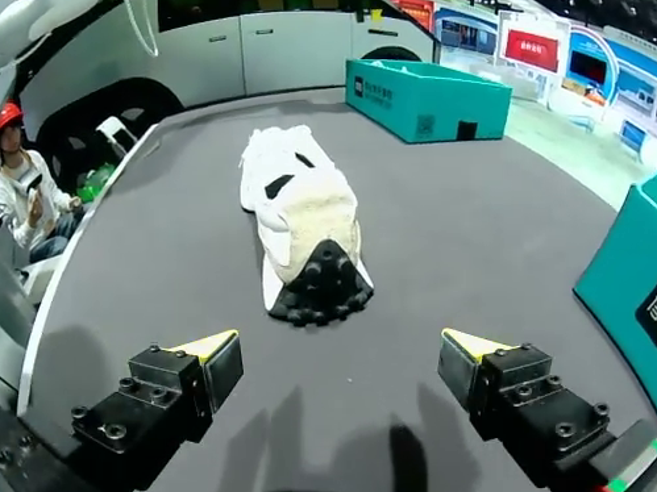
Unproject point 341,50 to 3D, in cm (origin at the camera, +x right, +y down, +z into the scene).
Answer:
(11.1, -185.5, 218.3)

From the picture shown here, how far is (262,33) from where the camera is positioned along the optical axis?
6.144 ft

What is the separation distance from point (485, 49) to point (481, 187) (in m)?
6.940

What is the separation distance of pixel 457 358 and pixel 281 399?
13.4cm

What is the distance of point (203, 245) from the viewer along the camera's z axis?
0.995 ft

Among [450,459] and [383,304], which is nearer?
[450,459]

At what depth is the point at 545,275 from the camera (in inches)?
9.66

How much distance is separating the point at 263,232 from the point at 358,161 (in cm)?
30.0

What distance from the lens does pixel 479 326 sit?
0.211 metres

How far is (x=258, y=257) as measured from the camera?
28.7cm

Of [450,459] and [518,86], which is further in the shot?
[518,86]

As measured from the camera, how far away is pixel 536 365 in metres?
0.062

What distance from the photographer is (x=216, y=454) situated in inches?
5.51

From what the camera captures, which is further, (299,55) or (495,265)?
(299,55)

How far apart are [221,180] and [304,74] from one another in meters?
2.378

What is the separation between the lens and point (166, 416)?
0.181ft

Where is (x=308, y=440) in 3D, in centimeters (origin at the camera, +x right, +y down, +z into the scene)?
(-1.4, 12.9, 15.3)

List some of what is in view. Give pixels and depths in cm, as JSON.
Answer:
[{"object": "sneaker", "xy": [304, 216], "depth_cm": 16.9}]
